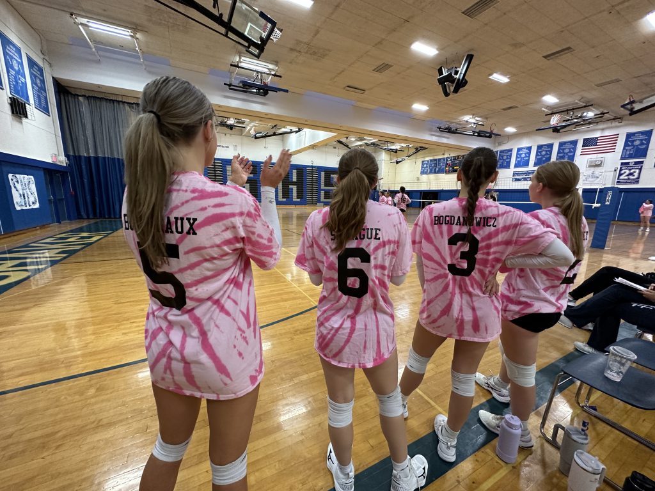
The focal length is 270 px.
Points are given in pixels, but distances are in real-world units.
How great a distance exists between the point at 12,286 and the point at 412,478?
552 centimetres

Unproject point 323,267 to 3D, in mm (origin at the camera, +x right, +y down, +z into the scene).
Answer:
(-15, 96, 1173)

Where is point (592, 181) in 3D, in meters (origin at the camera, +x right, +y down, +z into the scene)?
(13.42, -3.25, 13.64)

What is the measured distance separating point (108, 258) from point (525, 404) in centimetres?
685

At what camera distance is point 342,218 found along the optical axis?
1.03 metres

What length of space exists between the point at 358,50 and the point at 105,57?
721cm

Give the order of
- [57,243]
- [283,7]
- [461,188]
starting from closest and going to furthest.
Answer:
[461,188], [283,7], [57,243]

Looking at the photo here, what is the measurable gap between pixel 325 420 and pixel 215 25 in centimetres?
770

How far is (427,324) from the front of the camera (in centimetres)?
145

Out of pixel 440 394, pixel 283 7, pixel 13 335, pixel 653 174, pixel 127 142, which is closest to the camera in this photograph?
pixel 127 142

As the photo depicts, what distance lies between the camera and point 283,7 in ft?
17.9

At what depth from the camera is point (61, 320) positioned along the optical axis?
9.84ft

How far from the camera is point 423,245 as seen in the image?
1434 mm

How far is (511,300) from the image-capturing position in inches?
60.6

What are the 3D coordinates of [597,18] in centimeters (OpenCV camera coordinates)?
(564, -474, 564)

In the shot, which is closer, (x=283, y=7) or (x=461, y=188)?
(x=461, y=188)

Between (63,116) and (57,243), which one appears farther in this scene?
(63,116)

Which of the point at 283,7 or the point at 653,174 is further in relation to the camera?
the point at 653,174

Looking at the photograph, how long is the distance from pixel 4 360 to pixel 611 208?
36.7 feet

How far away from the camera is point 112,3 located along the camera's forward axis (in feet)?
17.6

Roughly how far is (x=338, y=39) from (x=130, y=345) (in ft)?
24.6

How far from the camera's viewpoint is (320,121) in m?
11.0

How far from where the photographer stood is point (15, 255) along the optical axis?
5293 millimetres
